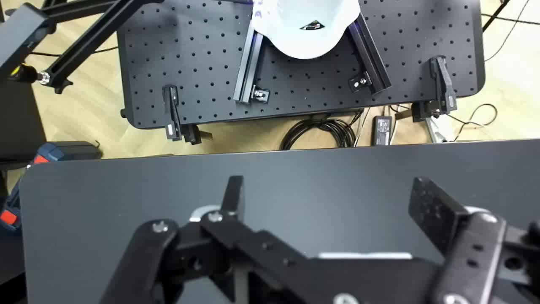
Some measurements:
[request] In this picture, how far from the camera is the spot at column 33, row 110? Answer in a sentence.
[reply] From the viewpoint of this photo, the spot at column 33, row 110 is 1487 mm away.
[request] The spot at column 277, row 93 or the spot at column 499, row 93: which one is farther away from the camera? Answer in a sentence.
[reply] From the camera's viewpoint, the farther of the spot at column 277, row 93 and the spot at column 499, row 93 is the spot at column 499, row 93.
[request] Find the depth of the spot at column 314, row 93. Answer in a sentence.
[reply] The camera's distance to the spot at column 314, row 93 comes out to 596 mm.
